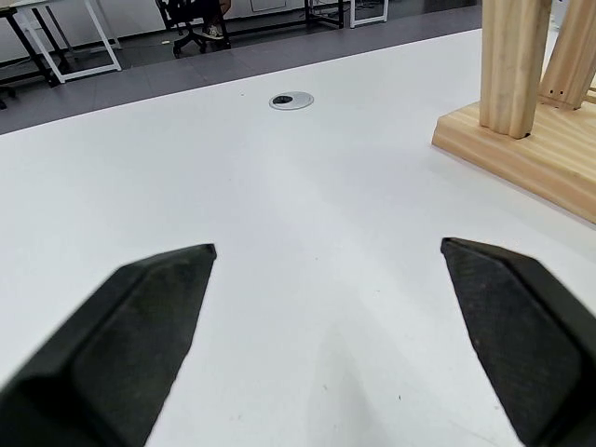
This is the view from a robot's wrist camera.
depth diff the point at (531, 88) - the point at (399, 356) - 79 millimetres.
the point at (153, 413) distance from lens - 66 millimetres.
distance camera to the point at (132, 347) - 60 millimetres.
